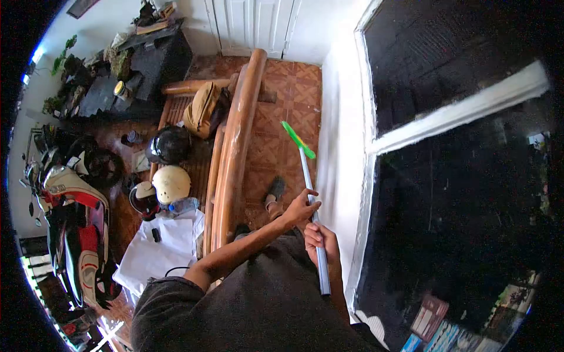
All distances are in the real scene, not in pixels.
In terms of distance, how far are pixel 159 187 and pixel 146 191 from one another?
0.304 ft

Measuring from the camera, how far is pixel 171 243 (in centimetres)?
102.2

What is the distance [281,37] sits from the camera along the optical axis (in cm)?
124.1

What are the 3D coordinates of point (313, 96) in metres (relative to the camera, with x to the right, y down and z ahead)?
(0.254, -0.725, 1.558)

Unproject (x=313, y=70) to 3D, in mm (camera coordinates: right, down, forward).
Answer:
(268, -1033, 1567)

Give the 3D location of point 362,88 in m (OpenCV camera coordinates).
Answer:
(0.401, -0.452, 0.812)

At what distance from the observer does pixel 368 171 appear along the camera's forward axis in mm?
750

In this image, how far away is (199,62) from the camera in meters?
1.336

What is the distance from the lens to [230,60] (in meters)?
1.408

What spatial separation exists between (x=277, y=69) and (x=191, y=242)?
1621 millimetres

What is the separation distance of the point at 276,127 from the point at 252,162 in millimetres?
352

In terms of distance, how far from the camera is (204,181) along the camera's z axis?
1.107 meters

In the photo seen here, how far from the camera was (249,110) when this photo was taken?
0.832m

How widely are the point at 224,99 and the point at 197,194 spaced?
637 mm

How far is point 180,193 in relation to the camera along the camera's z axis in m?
0.922

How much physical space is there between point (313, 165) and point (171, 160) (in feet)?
3.577

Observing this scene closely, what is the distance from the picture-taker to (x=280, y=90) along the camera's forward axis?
1483 millimetres
